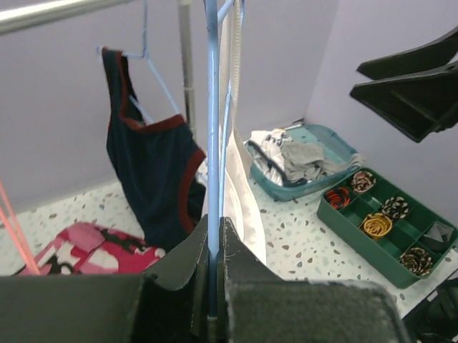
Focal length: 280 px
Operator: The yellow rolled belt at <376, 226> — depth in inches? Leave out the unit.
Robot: 29.2
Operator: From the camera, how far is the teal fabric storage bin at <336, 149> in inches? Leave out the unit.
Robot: 39.0
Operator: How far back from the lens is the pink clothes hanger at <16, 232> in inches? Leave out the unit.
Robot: 27.0
